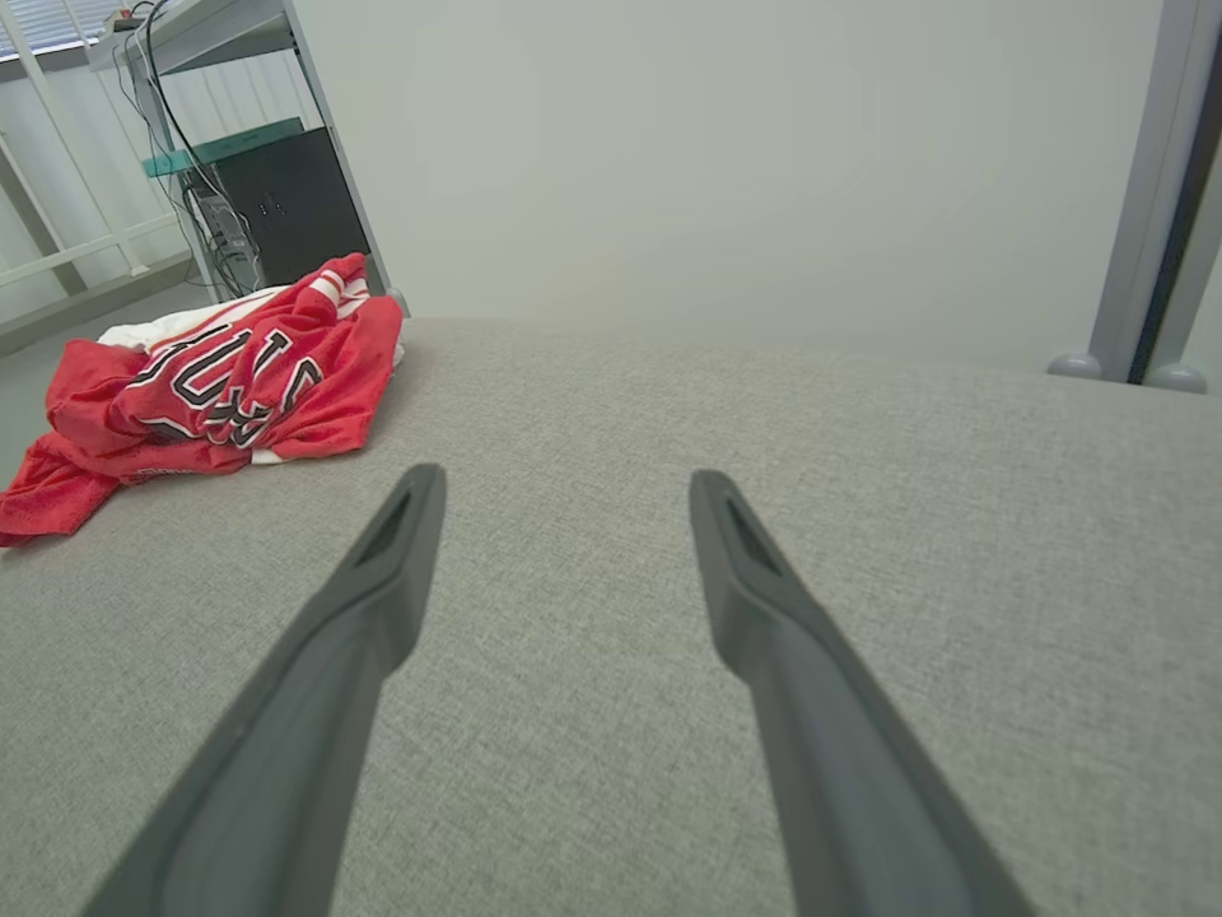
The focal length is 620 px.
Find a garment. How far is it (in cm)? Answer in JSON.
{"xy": [210, 394], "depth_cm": 34.3}
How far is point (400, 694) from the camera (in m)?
0.207
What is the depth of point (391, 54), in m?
0.806
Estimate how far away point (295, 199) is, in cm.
193.1
